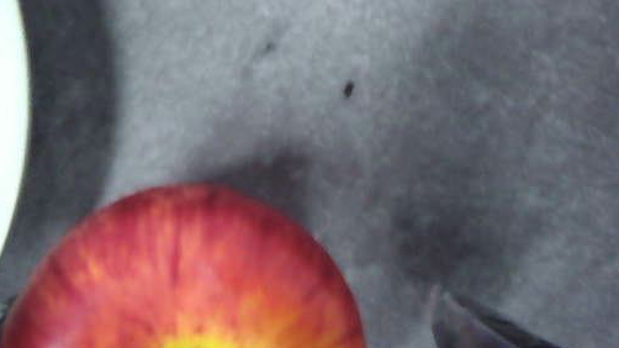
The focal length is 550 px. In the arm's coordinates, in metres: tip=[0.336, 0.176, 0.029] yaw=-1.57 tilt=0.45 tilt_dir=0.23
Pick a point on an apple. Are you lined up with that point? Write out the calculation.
Apple: pixel (185, 332)
Going straight down, the gripper lands at: (242, 301)
Offset right in the image ≈ -0.004 m
Offset up in the image ≈ 0.001 m
Image right, in the arm's axes = (cos(yaw), sin(yaw)) = (cos(-1.57), sin(-1.57)) = (0.001, -1.000)
Image up, in the arm's axes = (-sin(yaw), cos(yaw)) = (1.000, 0.001)
Move = offset right · image right + offset up · image up = -0.004 · (0.001, -1.000) + 0.001 · (1.000, 0.001) = (0.001, 0.004) m
New position = tip + move = (0.336, 0.176) + (0.001, 0.004) = (0.337, 0.180) m
Length of the move = √(0.001² + 0.004²) = 0.004 m
Lined up (within 0.02 m)? 0.004 < 0.02, so yes
